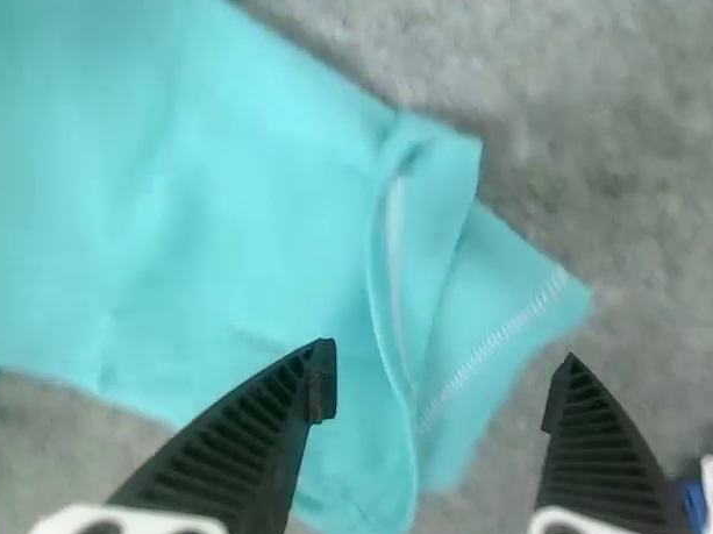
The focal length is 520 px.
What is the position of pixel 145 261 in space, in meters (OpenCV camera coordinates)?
(-0.077, -0.002, 0.195)

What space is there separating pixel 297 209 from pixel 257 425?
0.10 metres

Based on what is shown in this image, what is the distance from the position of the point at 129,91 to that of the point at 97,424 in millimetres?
129

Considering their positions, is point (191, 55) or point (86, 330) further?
point (86, 330)

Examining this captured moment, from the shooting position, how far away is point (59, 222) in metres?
0.19

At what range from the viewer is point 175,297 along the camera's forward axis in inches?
7.85

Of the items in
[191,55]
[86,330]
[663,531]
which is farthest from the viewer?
[86,330]

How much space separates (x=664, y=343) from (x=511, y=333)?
0.206 ft

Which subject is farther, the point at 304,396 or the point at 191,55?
the point at 191,55

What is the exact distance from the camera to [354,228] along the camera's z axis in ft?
0.62

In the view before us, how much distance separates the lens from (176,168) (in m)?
0.18

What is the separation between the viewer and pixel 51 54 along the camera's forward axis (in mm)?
176

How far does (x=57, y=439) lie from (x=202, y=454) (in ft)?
0.53

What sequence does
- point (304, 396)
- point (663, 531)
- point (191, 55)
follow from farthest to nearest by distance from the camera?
1. point (191, 55)
2. point (304, 396)
3. point (663, 531)

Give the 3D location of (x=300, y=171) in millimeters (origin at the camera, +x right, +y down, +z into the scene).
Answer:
(-20, -34, 186)

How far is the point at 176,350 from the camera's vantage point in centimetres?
20.5

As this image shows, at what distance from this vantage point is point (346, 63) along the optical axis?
0.581 feet

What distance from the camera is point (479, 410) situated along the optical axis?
208 mm

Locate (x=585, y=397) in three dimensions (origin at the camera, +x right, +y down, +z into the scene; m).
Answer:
(0.046, 0.026, 0.105)

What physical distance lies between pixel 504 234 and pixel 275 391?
111 mm

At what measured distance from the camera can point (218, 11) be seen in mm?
173

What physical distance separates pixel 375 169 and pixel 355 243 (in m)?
0.03
